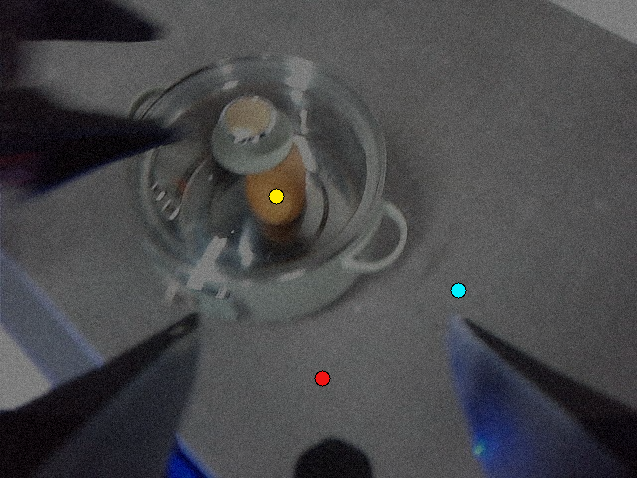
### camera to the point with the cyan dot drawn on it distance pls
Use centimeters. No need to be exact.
50cm

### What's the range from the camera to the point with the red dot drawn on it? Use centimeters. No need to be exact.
47cm

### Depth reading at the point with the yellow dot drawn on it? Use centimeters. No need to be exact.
44cm

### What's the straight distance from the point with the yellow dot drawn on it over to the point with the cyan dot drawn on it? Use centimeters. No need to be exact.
23cm

